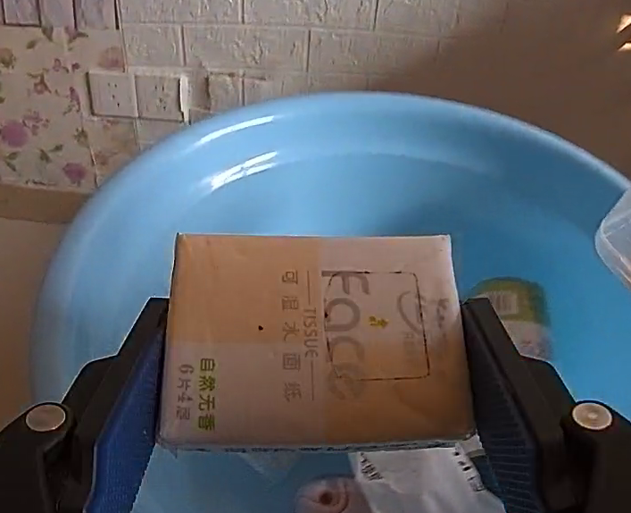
(1) Compute the depth of the spot at pixel (370, 79) in camera coordinates.
Solution: ~83 cm
(2) Tell me whether the spot at pixel (408, 198) is closer to the camera than the spot at pixel (585, 102). (yes/no)
Solution: yes
(3) Which is the closer of the two, the spot at pixel (61, 49) or the spot at pixel (476, 363)?
Solution: the spot at pixel (476, 363)
(4) If I'm looking through this camera, how far away is the spot at pixel (562, 180)?
Solution: ~24 cm
(5) Quick one: depth of the spot at pixel (103, 174)?
Solution: ~99 cm
